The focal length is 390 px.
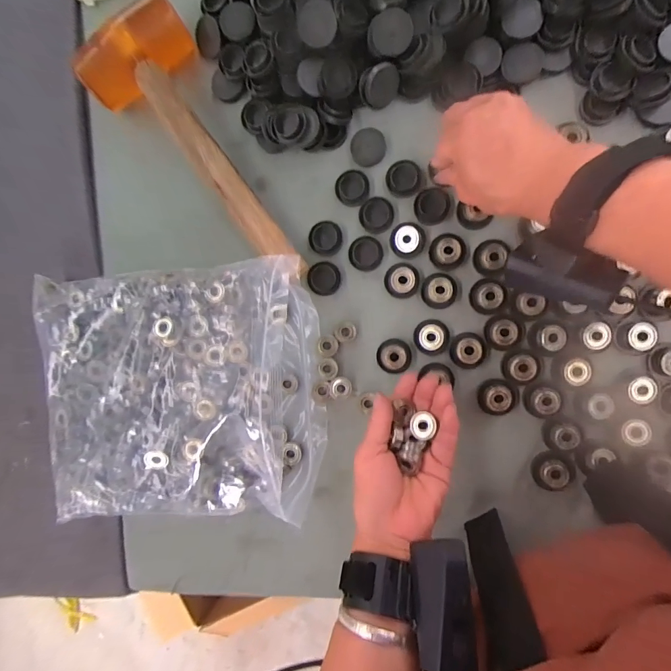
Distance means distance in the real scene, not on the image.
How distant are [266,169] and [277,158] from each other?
0.015 meters

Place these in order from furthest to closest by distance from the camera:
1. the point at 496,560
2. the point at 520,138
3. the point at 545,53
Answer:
1. the point at 545,53
2. the point at 496,560
3. the point at 520,138

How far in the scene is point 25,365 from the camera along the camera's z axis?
0.430m

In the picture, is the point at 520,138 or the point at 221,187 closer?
the point at 520,138

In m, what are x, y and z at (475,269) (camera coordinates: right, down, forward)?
(0.126, -0.059, 0.351)

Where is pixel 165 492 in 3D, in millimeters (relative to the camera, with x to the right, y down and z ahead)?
(-153, 142, 352)

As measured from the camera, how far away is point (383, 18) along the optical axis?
1.079ft

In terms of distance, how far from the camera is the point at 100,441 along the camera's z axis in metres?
0.365

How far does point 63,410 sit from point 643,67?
1.931ft

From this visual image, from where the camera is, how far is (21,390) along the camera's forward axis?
426 millimetres

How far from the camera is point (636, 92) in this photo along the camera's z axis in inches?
12.47

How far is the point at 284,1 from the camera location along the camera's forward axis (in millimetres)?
345

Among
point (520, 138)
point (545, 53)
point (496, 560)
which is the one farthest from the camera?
point (545, 53)

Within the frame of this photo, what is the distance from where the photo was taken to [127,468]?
364mm

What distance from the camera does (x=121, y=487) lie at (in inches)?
14.12

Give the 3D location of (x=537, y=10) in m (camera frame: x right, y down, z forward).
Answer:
(0.165, -0.266, 0.319)

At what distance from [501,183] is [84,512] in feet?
1.532

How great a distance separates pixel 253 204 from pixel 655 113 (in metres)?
0.344

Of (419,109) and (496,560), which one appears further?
(419,109)

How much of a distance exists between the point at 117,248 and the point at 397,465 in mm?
369

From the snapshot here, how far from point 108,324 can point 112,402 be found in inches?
2.98

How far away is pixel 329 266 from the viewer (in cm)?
37.0

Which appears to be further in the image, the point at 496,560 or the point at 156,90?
the point at 156,90
